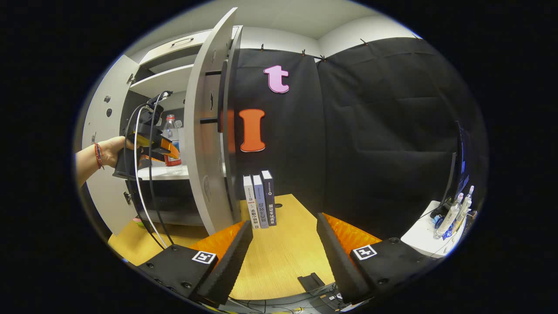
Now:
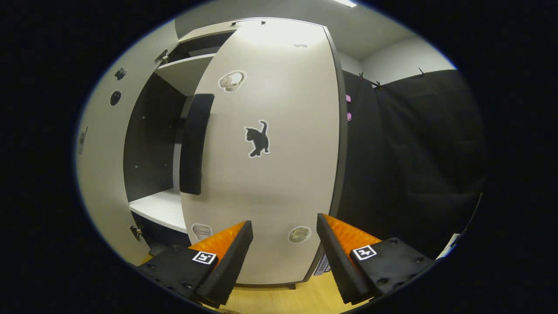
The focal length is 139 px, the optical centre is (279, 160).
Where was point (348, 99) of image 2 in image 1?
[285, 74]
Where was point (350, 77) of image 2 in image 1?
[290, 54]
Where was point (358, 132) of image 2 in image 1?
[297, 101]
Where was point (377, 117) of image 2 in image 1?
[319, 85]
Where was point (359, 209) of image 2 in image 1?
[313, 170]
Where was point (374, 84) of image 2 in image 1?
[317, 58]
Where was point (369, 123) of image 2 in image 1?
[309, 91]
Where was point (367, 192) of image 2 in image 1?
[317, 154]
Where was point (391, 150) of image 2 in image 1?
[334, 113]
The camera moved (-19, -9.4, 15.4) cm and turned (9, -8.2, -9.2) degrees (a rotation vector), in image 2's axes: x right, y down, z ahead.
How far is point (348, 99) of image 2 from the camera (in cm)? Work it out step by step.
Same point in image 1: (285, 74)
Lens distortion: too large to triangulate
Estimated depth ≈ 79.2 cm
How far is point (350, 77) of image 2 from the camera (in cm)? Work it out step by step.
Same point in image 1: (290, 54)
Lens distortion: too large to triangulate
Estimated depth ≈ 80.3 cm
